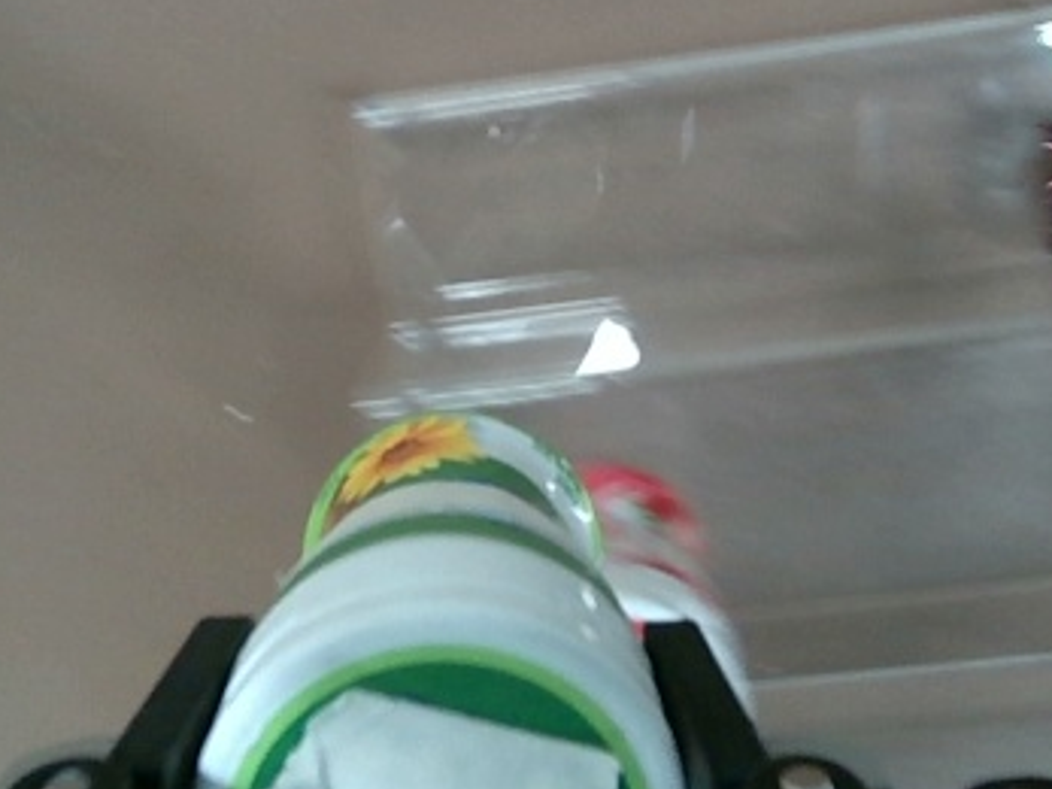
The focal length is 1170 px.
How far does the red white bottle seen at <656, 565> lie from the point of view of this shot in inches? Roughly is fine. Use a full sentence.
Seen from the camera, the red white bottle seen at <656, 565> lies at a depth of 11 inches.
